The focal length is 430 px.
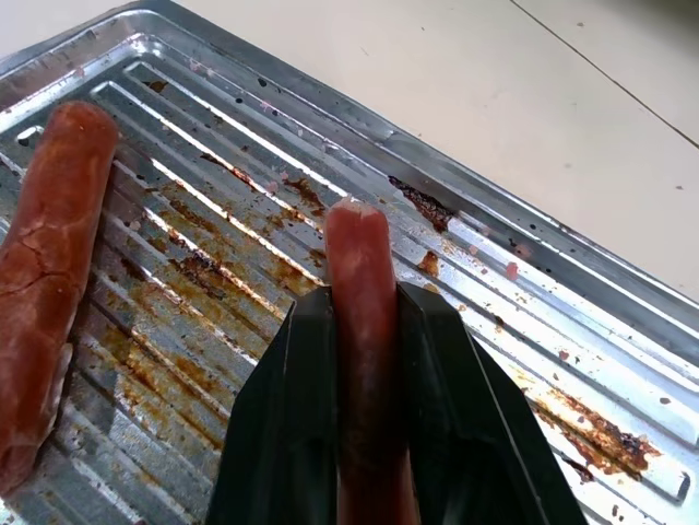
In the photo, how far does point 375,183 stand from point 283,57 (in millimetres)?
65

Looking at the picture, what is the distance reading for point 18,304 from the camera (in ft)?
0.30

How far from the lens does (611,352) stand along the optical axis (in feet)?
0.36

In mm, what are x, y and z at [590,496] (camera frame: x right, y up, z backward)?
(57, -54, -97)

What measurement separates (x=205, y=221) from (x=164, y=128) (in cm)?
3.9

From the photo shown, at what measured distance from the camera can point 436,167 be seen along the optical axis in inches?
5.23

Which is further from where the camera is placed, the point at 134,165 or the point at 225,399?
the point at 134,165

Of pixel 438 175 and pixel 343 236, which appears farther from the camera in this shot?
pixel 438 175

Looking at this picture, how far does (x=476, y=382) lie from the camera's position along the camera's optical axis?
64 millimetres

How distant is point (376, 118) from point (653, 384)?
108 millimetres

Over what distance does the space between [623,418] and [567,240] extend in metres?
0.05

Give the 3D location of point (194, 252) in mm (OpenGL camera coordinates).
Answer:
(-41, 3, -120)

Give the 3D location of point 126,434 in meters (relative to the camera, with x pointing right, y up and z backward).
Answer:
(-0.050, -0.040, -0.099)

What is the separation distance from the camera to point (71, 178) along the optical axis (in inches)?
4.39

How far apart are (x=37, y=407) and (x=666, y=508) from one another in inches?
5.50

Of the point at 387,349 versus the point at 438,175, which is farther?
the point at 438,175

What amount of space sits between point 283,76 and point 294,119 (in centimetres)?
1.8

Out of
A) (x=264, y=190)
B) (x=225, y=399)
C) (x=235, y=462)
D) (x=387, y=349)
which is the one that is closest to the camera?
(x=235, y=462)

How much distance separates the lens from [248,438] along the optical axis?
0.197 feet

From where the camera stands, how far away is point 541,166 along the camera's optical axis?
0.453ft

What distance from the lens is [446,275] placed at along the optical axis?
11.9 cm

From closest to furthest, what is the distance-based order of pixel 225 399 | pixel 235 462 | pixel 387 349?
pixel 235 462 → pixel 387 349 → pixel 225 399

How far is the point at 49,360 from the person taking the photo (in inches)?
3.64
